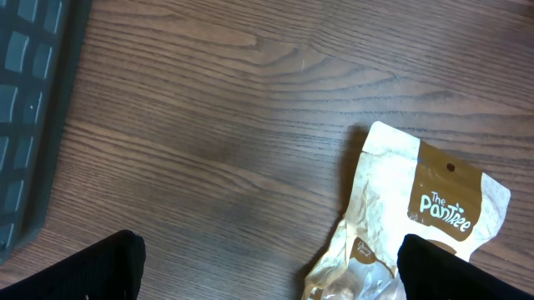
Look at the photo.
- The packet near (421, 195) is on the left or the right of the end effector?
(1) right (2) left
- 1
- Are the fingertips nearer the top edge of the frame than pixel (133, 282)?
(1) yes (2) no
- 1
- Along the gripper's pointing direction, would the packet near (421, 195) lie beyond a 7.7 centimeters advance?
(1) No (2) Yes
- 2
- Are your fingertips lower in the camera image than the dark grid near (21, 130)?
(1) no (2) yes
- 2
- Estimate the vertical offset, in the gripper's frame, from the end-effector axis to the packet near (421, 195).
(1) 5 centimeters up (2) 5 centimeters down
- 2
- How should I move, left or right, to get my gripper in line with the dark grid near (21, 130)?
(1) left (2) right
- 1
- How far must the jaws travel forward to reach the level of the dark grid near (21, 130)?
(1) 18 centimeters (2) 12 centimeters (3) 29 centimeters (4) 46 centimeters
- 2
